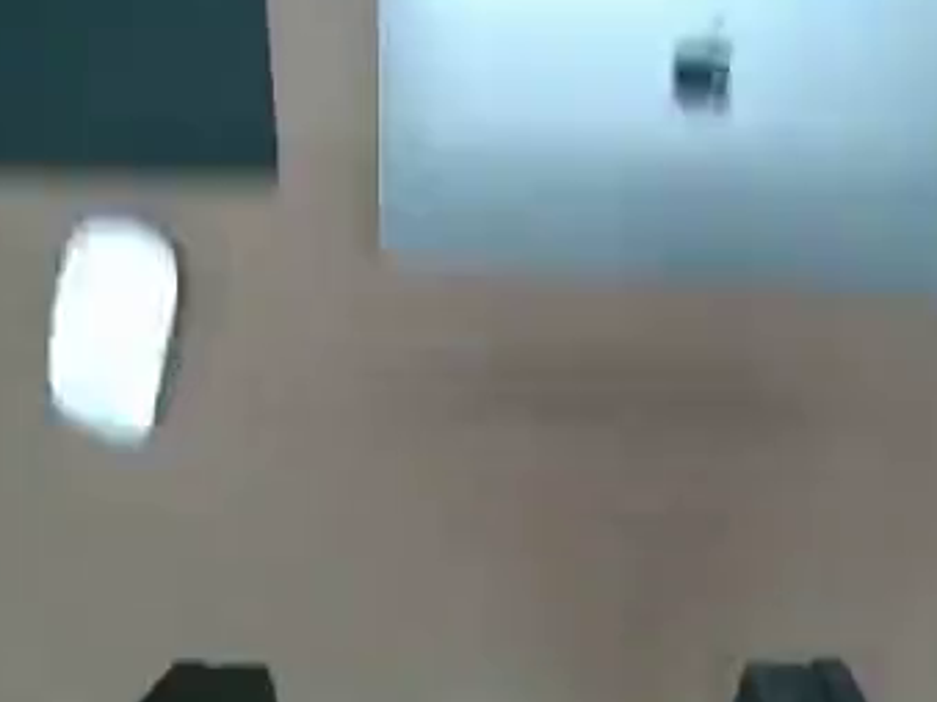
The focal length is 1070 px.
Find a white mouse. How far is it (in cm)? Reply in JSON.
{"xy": [117, 288], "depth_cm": 54.3}
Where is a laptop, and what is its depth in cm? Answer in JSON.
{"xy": [714, 45], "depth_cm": 49.7}
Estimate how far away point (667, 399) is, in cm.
56.6
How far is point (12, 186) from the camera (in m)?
0.545
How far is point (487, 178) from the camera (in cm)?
52.6
